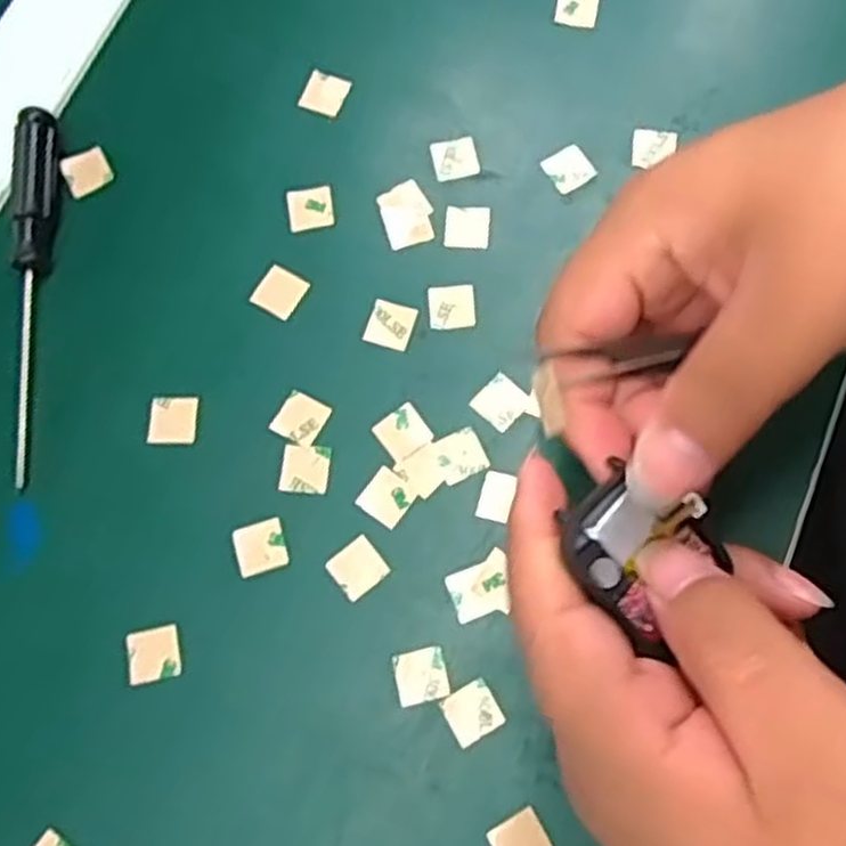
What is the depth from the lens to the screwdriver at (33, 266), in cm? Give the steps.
Edge pixels: (28, 107), (26, 486)
Real size across the line of sight ≈ 12.8 cm
Apparent size = √((28 - 26)² + (486 - 107)²) = 379 px
Focal length ≈ 870 px
Depth = focal length × real size / apparent size = 870 × 12.8 / 379 = 29.4 cm
